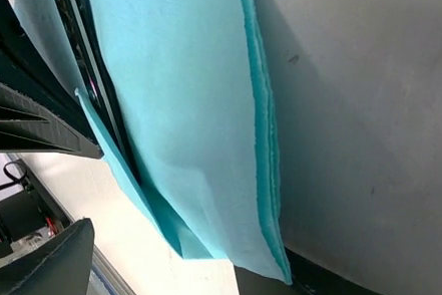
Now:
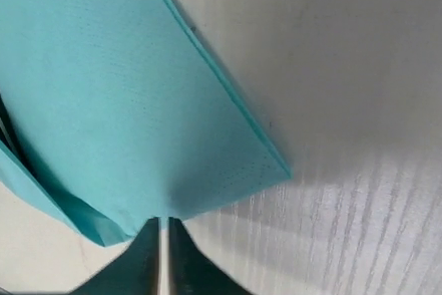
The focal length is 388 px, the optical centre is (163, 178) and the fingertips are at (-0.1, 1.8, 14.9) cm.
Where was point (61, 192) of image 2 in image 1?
[155, 191]
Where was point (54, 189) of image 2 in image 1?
[149, 186]
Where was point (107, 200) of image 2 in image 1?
[191, 212]
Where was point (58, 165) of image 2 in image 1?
[151, 163]
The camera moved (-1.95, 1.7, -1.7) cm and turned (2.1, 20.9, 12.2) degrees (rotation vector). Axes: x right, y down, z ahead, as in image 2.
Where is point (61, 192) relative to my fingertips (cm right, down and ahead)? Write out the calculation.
Same point in image 1: (155, 191)
Lens distortion: small
With the camera's turn undone = (155, 191) rotated by (-2.1, -20.9, -12.2) degrees = (12, 224)
Parallax in x = 12 - 61 = -49 px
Pixels from centre = 12 - 163 = -151 px
Depth = (focal length * move right - pixels from centre * move ahead) / parallax = (388 * (-1.95) - (-151) * (-1.7)) / (-49) = (-756.6 - 256.7) / (-49) = -1013.3 / (-49) = 20.7 cm
Right of the camera = (x - centre x) * depth / focal length = (61 - 163) * 20.7 / 388 = -5.4 cm
Down from the camera = (y - centre y) * depth / focal length = (192 - 178) * 20.7 / 388 = 0.7 cm
From the fingertips = (right, down, depth) - fingertips = (-5.4, 0.7, 20.7) - (-0.1, 1.8, 14.9) = (-5.3, -1.1, 5.8) cm
Between the fingers? no
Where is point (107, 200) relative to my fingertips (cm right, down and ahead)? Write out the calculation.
Same point in image 1: (191, 212)
Lens distortion: small
With the camera's turn undone = (191, 212) rotated by (-2.1, -20.9, -12.2) degrees = (56, 237)
Parallax in x = 56 - 107 = -51 px
Pixels from centre = 56 - 163 = -107 px
Depth = (focal length * move right - pixels from centre * move ahead) / parallax = (388 * (-1.95) - (-107) * (-1.7)) / (-51) = (-756.6 - 181.9) / (-51) = -938.5 / (-51) = 18.4 cm
Right of the camera = (x - centre x) * depth / focal length = (107 - 163) * 18.4 / 388 = -2.7 cm
Down from the camera = (y - centre y) * depth / focal length = (200 - 178) * 18.4 / 388 = 1.0 cm
From the fingertips = (right, down, depth) - fingertips = (-2.7, 1.0, 18.4) - (-0.1, 1.8, 14.9) = (-2.6, -0.8, 3.5) cm
Between the fingers? no
